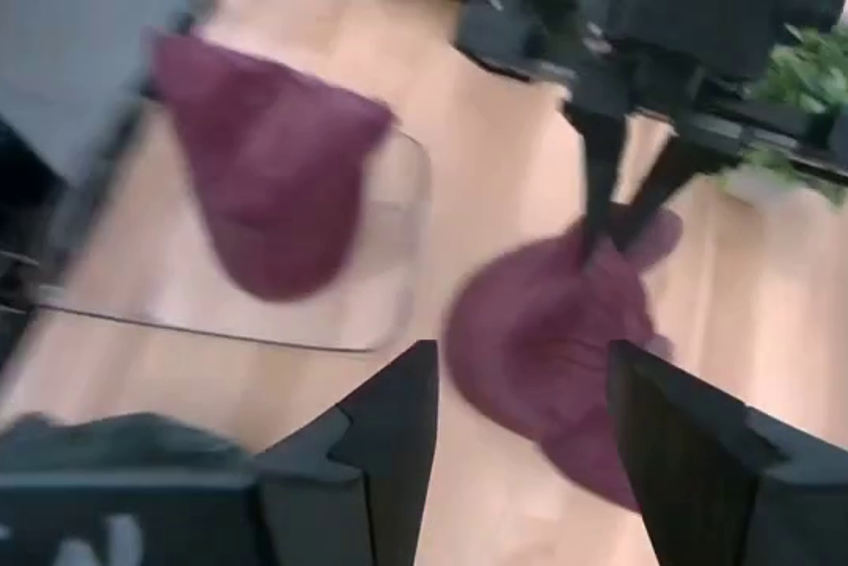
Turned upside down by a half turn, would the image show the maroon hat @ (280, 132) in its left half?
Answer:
no
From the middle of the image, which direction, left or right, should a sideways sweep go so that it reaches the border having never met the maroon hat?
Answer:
right
